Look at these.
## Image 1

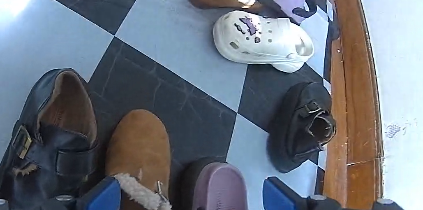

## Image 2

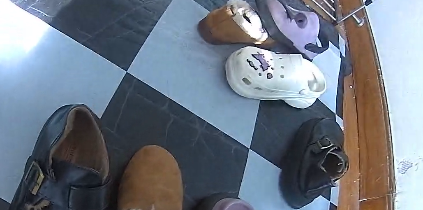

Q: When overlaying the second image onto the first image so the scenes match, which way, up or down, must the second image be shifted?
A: Up.
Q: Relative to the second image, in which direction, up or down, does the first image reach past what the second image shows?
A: Down.
